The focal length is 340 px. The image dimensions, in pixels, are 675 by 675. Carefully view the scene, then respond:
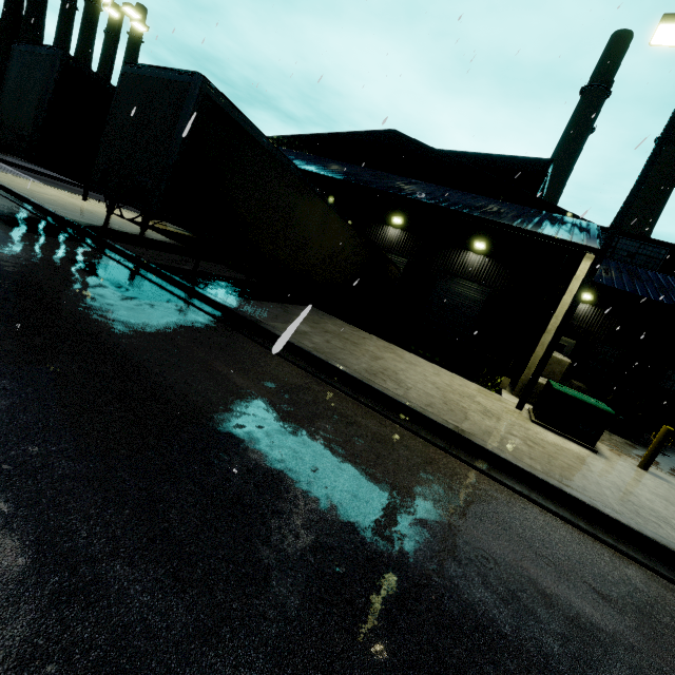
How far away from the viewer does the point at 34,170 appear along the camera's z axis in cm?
2739

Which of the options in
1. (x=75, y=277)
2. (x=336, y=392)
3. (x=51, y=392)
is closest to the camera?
(x=51, y=392)

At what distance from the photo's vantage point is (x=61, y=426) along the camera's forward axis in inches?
122

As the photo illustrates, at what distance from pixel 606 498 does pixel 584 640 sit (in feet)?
11.5

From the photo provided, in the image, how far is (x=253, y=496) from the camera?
3.15 metres

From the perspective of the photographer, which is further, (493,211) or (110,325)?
(493,211)

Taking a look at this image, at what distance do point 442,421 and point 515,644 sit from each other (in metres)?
3.63

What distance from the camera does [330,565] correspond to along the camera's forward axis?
9.02 ft

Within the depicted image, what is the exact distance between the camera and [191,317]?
24.3 feet

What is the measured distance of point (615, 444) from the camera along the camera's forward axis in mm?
10602

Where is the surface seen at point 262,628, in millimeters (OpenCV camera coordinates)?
(-477, 1836, 2133)

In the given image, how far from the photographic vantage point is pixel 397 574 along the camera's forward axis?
291 cm

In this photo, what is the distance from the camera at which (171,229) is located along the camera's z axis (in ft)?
73.1

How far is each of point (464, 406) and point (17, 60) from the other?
1477cm

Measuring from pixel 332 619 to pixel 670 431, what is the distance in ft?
32.1

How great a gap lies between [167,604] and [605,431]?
577 inches

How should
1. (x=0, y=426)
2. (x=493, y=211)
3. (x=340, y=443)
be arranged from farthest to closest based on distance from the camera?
1. (x=493, y=211)
2. (x=340, y=443)
3. (x=0, y=426)

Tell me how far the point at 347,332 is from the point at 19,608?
9526mm

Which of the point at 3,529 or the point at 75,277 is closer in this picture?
the point at 3,529

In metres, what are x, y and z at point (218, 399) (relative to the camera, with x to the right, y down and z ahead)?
(-1.61, 0.84, 4.58)

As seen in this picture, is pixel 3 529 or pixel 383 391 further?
pixel 383 391

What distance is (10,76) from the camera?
9250 millimetres

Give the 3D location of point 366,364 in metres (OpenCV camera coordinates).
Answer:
(0.69, 0.64, 8.09)
